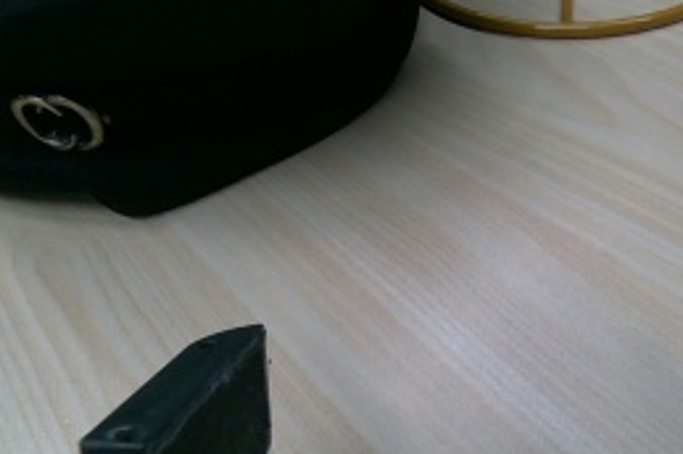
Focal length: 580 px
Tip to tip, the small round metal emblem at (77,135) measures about 2.4 centimetres.
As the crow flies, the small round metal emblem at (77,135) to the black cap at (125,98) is 2.0 centimetres.
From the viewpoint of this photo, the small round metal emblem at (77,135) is 16.9 centimetres away.
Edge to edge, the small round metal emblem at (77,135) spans 1.6 centimetres.
